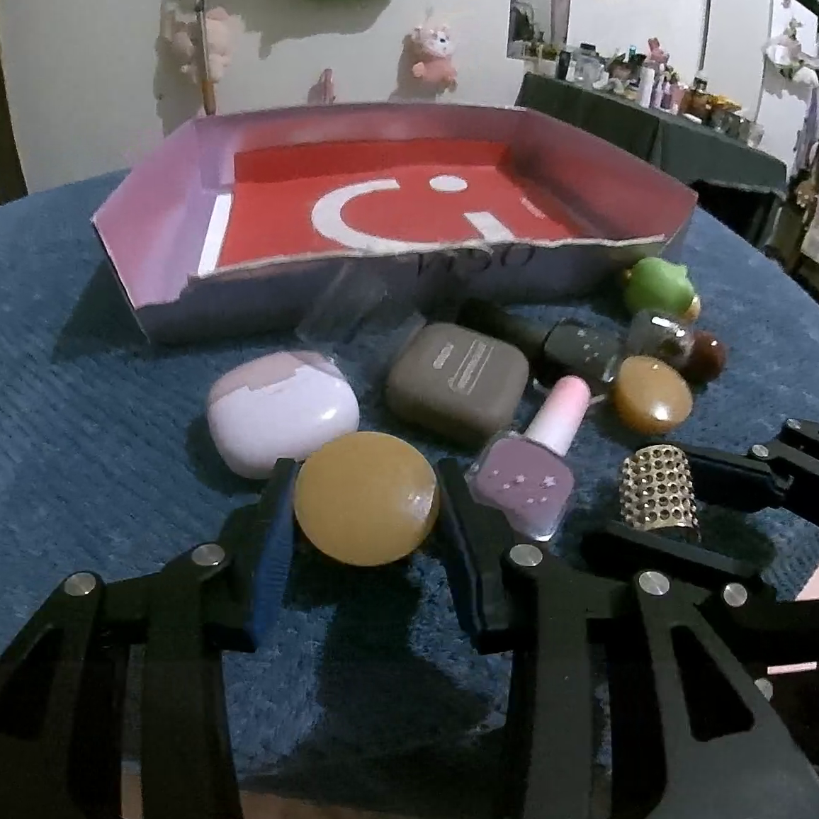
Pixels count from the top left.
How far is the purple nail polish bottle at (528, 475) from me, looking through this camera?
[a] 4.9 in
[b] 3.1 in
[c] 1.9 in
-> a
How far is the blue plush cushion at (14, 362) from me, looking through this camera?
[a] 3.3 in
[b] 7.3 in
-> b
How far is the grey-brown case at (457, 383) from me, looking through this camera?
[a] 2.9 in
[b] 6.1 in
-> b
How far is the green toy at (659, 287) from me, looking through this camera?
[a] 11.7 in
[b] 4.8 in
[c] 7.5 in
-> c
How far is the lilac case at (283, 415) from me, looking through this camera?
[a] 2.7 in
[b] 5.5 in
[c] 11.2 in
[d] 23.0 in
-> b
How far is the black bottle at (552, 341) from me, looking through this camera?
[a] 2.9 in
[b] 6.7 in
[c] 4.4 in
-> b
